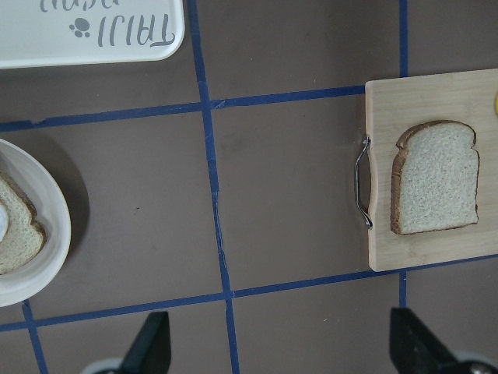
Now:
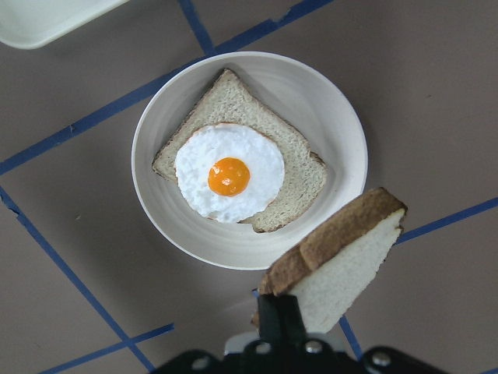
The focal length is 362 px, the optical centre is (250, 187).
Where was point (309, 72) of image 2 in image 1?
[35, 164]
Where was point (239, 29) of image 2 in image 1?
[4, 119]
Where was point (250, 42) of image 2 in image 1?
[8, 131]
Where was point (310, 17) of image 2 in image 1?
[59, 129]
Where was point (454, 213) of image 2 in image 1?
[150, 302]
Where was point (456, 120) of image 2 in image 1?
[156, 231]
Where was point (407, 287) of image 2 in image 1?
[107, 359]
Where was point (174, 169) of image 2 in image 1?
out of view
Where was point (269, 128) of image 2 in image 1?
[3, 194]
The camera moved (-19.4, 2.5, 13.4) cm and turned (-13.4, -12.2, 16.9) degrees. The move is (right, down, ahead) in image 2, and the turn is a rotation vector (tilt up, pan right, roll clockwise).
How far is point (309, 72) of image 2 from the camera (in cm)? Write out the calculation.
In image 1: (35, 164)
Lens distortion: small
With the camera's turn undone = (35, 164) rotated by (13.4, 12.2, -16.9) degrees = (115, 133)
Parallax in x = 115 - 309 = -194 px
Pixels from centre = 115 - 250 = -135 px
Depth = (focal length * move right - pixels from centre * move ahead) / parallax = (362 * (-19.4) - (-135) * 13.4) / (-194) = (-7022.8 - (-1809)) / (-194) = -5213.8 / (-194) = 26.9 cm
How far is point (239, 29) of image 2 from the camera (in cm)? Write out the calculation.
In image 1: (4, 119)
Lens distortion: small
With the camera's turn undone = (4, 119) rotated by (13.4, 12.2, -16.9) degrees = (75, 101)
Parallax in x = 75 - 239 = -164 px
Pixels from centre = 75 - 250 = -175 px
Depth = (focal length * move right - pixels from centre * move ahead) / parallax = (362 * (-19.4) - (-175) * 13.4) / (-164) = (-7022.8 - (-2345)) / (-164) = -4677.8 / (-164) = 28.5 cm
